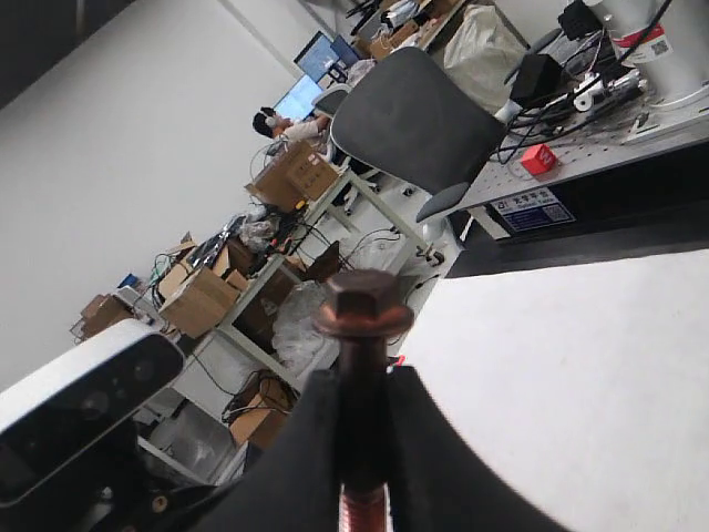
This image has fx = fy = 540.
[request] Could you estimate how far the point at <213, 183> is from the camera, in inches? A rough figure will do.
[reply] Approximately 152 inches
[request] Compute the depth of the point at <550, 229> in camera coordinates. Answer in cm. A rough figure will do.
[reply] Approximately 79 centimeters
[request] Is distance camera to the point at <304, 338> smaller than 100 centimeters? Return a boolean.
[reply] False
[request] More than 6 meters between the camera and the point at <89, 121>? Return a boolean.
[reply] False
